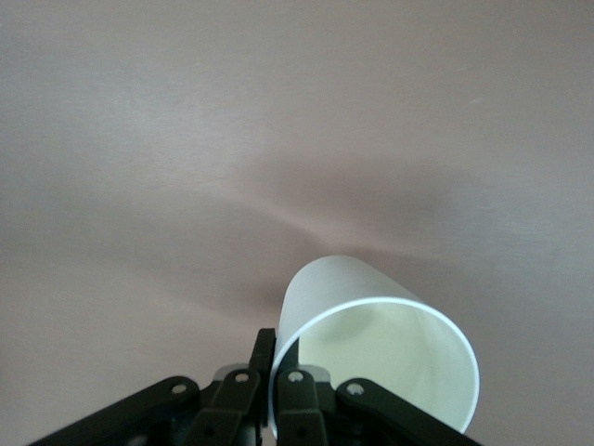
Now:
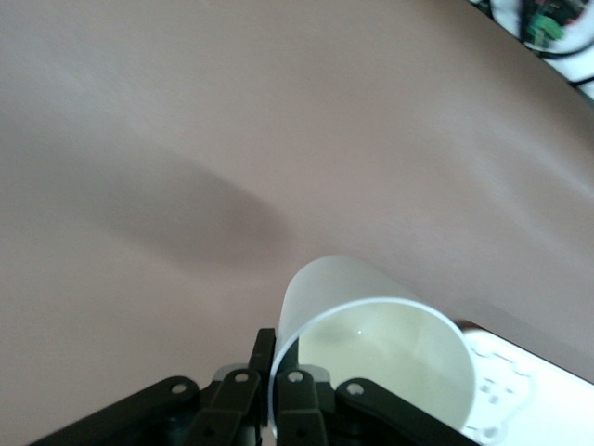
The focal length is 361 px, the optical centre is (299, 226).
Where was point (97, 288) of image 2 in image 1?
hidden
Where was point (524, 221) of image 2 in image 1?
out of view
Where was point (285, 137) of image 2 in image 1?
[581, 226]
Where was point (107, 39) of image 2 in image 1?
[378, 168]
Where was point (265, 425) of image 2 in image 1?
on the gripper
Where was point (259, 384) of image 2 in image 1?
on the gripper
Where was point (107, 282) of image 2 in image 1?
hidden
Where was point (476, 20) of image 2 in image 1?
out of view
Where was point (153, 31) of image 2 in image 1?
[425, 146]
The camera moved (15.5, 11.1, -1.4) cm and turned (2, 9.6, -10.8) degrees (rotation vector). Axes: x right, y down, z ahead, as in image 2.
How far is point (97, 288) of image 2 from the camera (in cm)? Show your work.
Same point in image 1: hidden, so can't triangulate
Estimated depth ≈ 28.0 cm
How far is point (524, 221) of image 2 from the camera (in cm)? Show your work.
Same point in image 1: out of view, so can't triangulate
Estimated depth ≈ 32.4 cm
